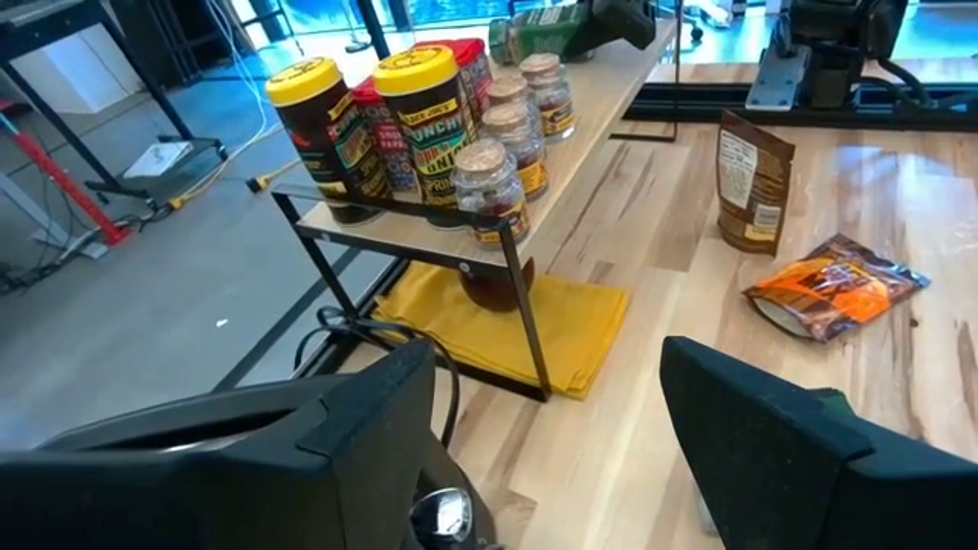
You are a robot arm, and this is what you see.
In terms of the image's left and right, which way does the yellow cloth at <578, 310> go to reach the brown pouch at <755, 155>? right
With the orange foil packet as the goal, is the required motion of the yellow cloth at <578, 310> to the left or to the right in the image? right
To put the yellow cloth at <578, 310> at the brown pouch, which way in the frame must it move? Answer with up or down. up
In the photo, compared with the brown pouch, is the orange foil packet down or up? down
